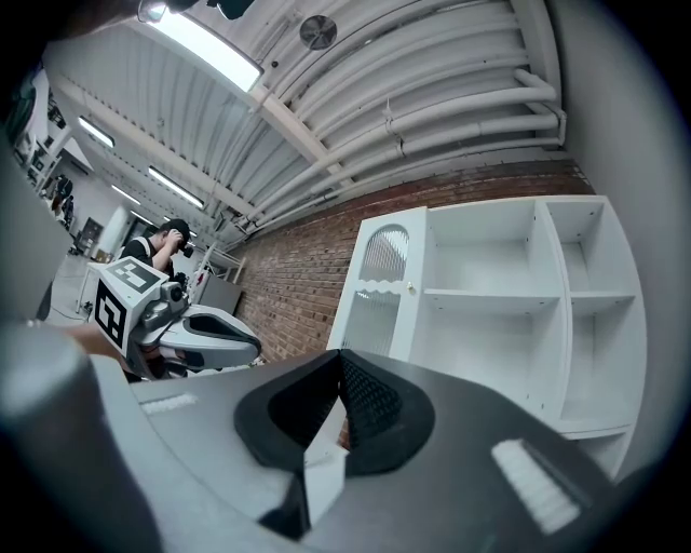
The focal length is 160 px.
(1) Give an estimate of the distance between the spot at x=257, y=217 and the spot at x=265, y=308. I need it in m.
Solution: 1.52
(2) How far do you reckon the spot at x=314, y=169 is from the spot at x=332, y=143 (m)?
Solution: 0.41
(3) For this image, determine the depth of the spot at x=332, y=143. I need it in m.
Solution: 1.34
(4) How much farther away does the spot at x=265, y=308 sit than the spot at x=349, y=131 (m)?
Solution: 0.51
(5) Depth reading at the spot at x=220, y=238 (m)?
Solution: 4.06
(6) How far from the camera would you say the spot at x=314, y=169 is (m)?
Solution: 1.25
